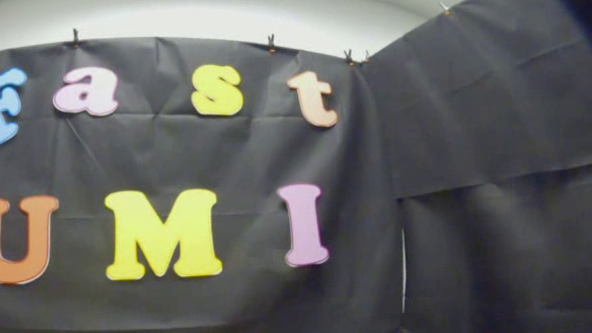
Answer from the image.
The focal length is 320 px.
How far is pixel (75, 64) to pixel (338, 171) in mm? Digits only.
1091
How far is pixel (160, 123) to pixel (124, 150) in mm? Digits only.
168
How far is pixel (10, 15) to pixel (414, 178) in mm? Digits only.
2043
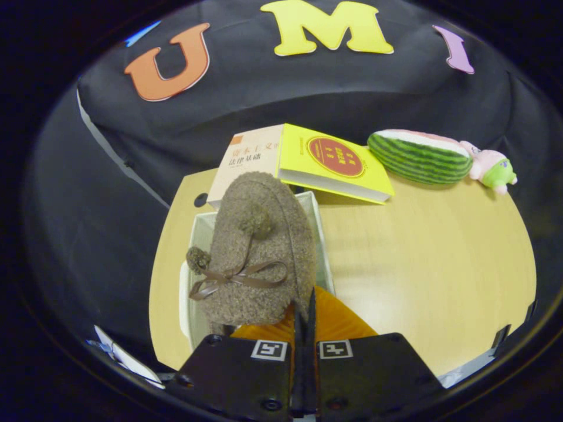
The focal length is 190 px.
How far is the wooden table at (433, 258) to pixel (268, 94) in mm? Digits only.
655
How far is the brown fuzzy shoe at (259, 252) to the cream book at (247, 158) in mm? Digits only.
358
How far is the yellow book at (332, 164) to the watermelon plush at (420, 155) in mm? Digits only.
208
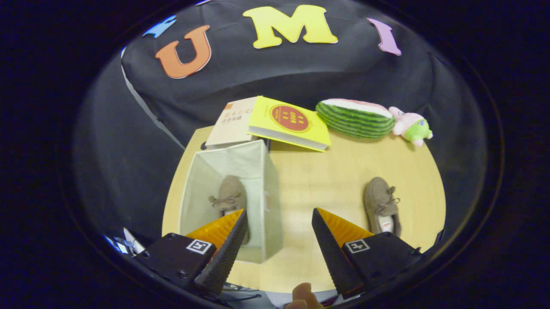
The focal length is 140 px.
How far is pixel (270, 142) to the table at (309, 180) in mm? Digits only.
220
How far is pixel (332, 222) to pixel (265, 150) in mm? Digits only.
221
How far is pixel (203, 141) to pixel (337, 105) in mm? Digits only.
620
